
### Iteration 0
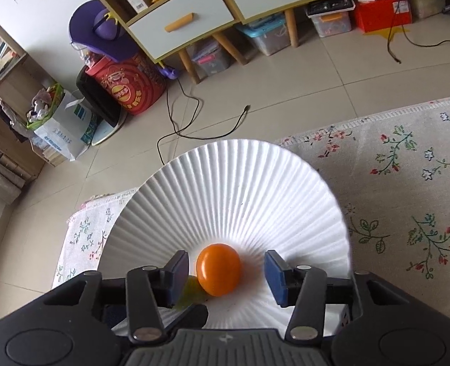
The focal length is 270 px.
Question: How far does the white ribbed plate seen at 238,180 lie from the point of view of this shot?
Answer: ~8.1in


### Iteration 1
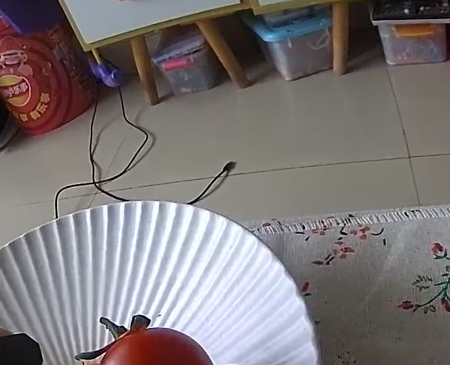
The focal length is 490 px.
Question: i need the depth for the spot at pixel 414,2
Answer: ~35.5in

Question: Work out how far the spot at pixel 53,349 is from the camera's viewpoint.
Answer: ~8.4in

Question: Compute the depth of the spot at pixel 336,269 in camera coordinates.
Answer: ~8.6in

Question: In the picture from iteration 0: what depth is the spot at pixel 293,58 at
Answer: ~34.5in

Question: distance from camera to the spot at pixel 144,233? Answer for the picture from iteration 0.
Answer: ~9.0in

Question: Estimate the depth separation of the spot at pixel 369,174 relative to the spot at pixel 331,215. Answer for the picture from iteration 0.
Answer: ~1.7in

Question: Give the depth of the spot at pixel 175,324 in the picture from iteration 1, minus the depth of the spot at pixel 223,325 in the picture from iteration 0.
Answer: 1.3in

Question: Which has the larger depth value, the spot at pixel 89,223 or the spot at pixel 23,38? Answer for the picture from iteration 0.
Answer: the spot at pixel 23,38

